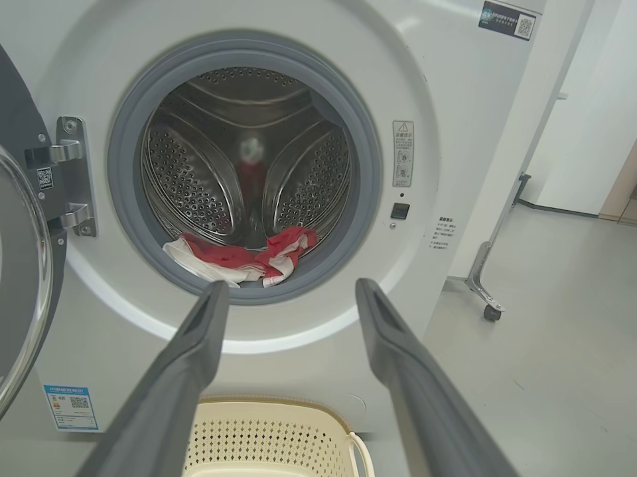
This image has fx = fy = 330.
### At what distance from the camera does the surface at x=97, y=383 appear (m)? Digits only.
0.426

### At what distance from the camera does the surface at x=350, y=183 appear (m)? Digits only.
0.413

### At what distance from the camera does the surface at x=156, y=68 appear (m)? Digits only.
0.308

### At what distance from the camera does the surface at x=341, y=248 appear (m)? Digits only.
0.429

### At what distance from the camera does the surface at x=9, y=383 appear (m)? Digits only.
0.204

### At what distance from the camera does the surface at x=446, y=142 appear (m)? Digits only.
0.386

